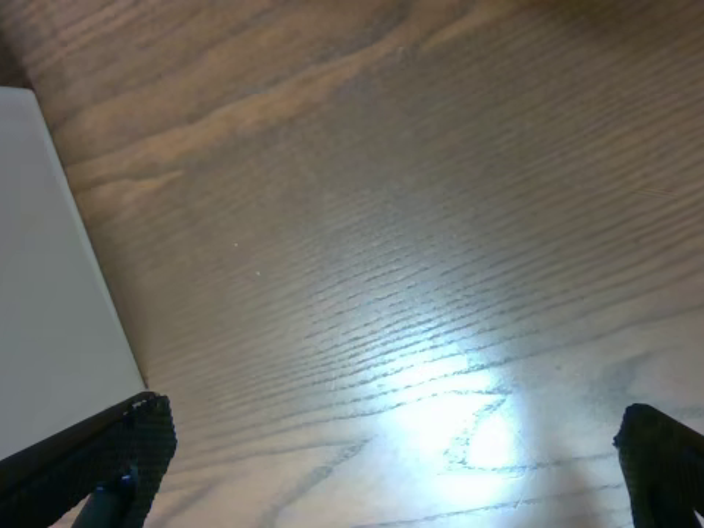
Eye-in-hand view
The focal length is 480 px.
the box wall @ [15, 264] observed depth (inches) = 9
depth of the surface at [176, 417] (inches) = 12
the surface at [367, 343] to the box wall @ [15, 264] straight line (inches) = 7
depth to the surface at [367, 343] (inches) = 10
the surface at [446, 288] depth value (inches) = 10
